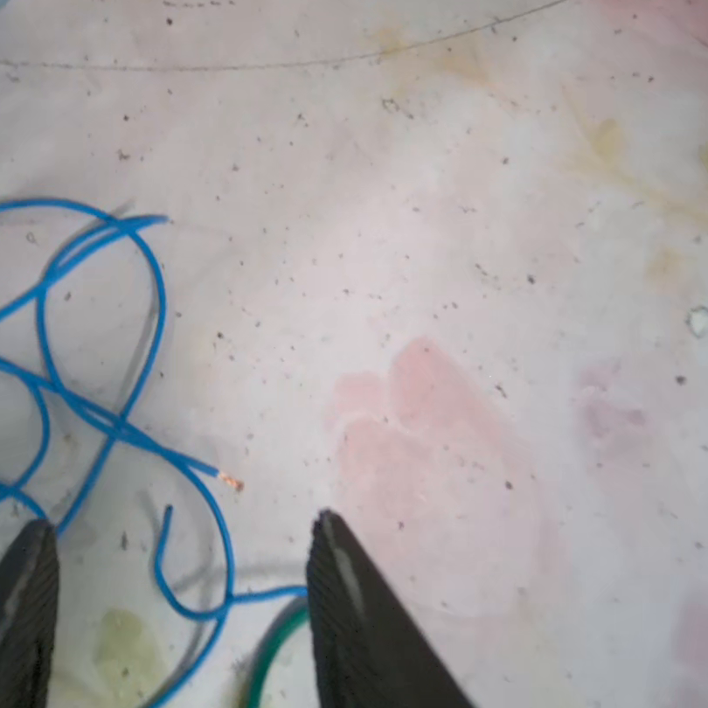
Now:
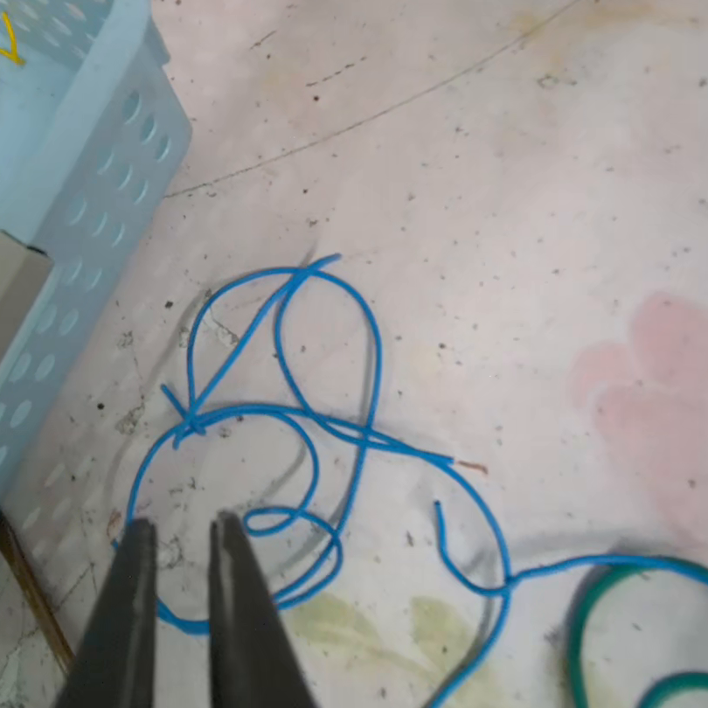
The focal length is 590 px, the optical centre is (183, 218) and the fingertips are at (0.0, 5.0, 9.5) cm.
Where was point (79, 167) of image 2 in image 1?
out of view
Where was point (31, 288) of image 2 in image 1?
out of view
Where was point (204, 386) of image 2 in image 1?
out of view
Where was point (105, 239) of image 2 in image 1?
out of view
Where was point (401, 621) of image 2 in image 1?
[86, 634]
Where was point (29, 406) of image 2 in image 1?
out of view
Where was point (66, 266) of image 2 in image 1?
out of view
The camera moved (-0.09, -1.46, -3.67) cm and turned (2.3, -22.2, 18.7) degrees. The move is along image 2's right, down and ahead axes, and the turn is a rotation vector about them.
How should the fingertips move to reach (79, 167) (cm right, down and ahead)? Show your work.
Same point in image 1: out of view, so can't triangulate
Estimated depth ≈ 12.7 cm
Right of the camera = (x - centre x) · depth / focal length = (79 - 183) · 12.7 / 590 = -2.2 cm
Down from the camera = (y - centre y) · depth / focal length = (167 - 218) · 12.7 / 590 = -1.1 cm
From the fingertips = (right, down, depth) - fingertips = (-2.2, -1.1, 12.7) - (0.0, 5.0, 9.5) = (-2.2, -6.1, 3.2) cm
Between the fingers? no
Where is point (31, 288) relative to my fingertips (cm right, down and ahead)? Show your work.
Same point in image 1: out of view, so can't triangulate
Estimated depth ≈ 13.0 cm
Right of the camera ≈ -3.4 cm
Down from the camera ≈ 1.4 cm
From the fingertips = (right, down, depth) - fingertips = (-3.4, 1.4, 13.0) - (0.0, 5.0, 9.5) = (-3.4, -3.6, 3.5) cm
Between the fingers? no
